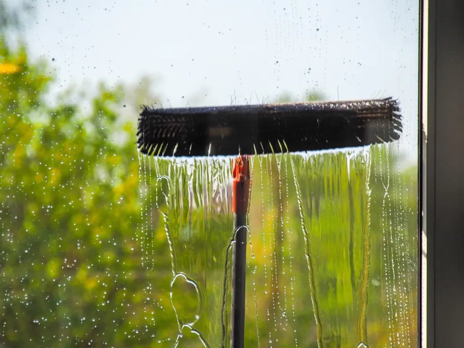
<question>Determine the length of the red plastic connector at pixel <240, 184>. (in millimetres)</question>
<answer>93 millimetres</answer>
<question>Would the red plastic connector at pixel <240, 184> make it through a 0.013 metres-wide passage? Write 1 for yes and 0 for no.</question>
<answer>0</answer>
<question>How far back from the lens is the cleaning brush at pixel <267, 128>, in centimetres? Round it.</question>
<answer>88 centimetres</answer>
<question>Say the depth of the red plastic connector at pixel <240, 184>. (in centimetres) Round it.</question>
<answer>89 centimetres</answer>
